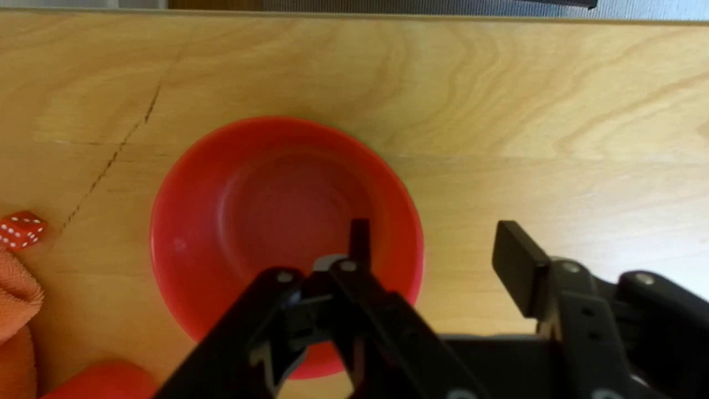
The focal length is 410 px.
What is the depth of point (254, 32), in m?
0.205
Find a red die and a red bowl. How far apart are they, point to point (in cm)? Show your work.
Red die: at (23, 226), depth ≈ 22.5 cm
Red bowl: at (267, 189), depth ≈ 21.9 cm
Offset in the image plane ≈ 13.7 cm
Depth offset = 22.5 − 21.9 = 0.6 cm
Total distance = √(offset in the image plane² + depth offset²) = √(13.7² + 0.6²) = 13.7 cm
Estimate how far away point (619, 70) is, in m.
0.199
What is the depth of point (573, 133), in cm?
20.8
